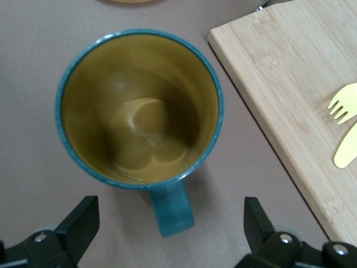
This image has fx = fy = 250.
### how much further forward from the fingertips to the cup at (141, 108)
The cup at (141, 108) is 2.1 in ahead.

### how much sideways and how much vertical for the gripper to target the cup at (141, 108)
It needs 1.1 in left and 2.6 in up.

